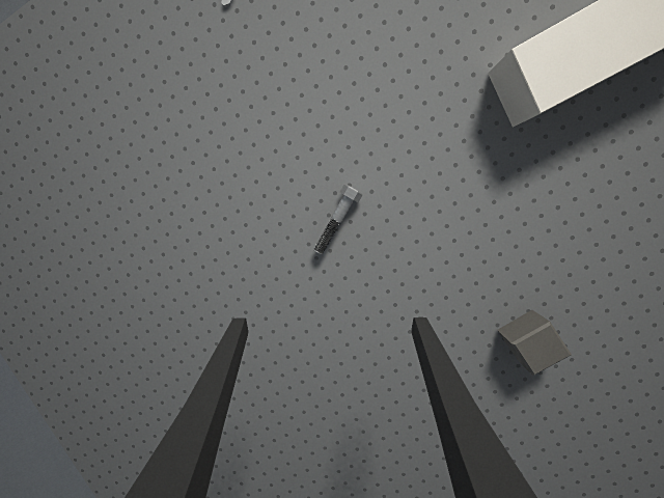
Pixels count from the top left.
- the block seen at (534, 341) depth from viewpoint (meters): 0.20
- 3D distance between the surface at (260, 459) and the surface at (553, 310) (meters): 0.25
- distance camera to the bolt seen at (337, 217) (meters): 0.22
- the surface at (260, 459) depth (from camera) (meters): 0.26
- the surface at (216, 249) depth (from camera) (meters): 0.24
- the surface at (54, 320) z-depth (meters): 0.26
